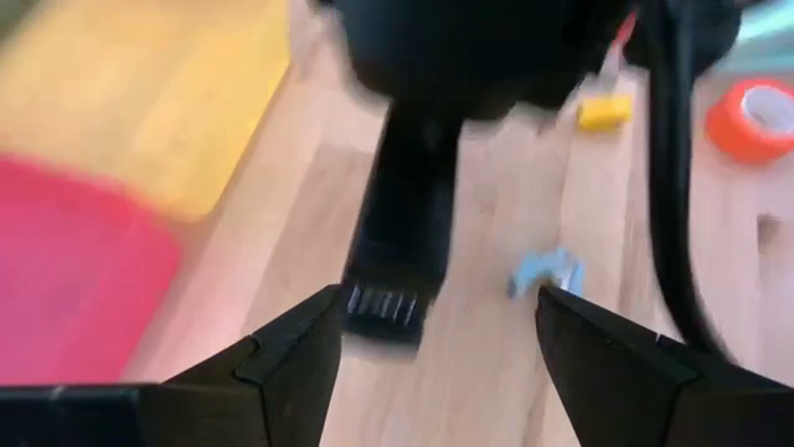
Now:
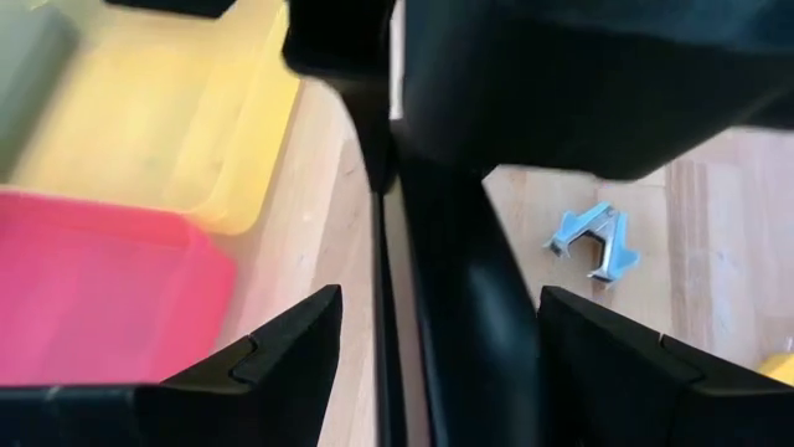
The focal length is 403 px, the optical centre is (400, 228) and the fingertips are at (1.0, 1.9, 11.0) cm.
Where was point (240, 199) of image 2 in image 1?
[198, 185]
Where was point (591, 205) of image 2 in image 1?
[552, 250]
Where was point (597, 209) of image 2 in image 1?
[557, 254]
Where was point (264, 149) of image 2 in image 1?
[233, 139]
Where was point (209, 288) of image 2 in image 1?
[148, 274]
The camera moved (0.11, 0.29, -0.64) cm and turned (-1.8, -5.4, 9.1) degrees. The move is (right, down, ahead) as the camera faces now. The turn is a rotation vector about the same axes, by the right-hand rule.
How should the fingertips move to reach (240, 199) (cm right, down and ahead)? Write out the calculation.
In image 1: (198, 185)
Lens distortion: small
Corrected for the turn = (198, 185) rotated by (1.8, 5.4, -9.1) degrees = (238, 203)
Parallax in y = 203 − 199 = 4 px, too small to triangulate
Depth by eye ≈ 27.6 cm
Right of the camera = (x − centre x) × depth / focal length = (240 − 400) × 27.6 / 403 = -11.0 cm
Down from the camera = (y − centre y) × depth / focal length = (199 − 228) × 27.6 / 403 = -2.0 cm
From the fingertips = (right, down, depth) − fingertips = (-11.0, -2.0, 27.6) − (1.0, 1.9, 11.0) = (-12.0, -3.9, 16.6) cm
Is that point where the fingertips would close? no
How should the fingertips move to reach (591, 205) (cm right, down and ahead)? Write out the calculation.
In image 1: (552, 250)
Lens distortion: small
Corrected for the turn = (552, 250) rotated by (1.8, 5.4, -9.1) degrees = (598, 210)
Parallax in x = 598 − 591 = 7 px, too small to triangulate
Depth by eye ≈ 27.8 cm
Right of the camera = (x − centre x) × depth / focal length = (591 − 400) × 27.8 / 403 = 13.2 cm
Down from the camera = (y − centre y) × depth / focal length = (205 − 228) × 27.8 / 403 = -1.6 cm
From the fingertips = (right, down, depth) − fingertips = (13.2, -1.6, 27.8) − (1.0, 1.9, 11.0) = (12.2, -3.5, 16.8) cm
Is that point where the fingertips would close? no
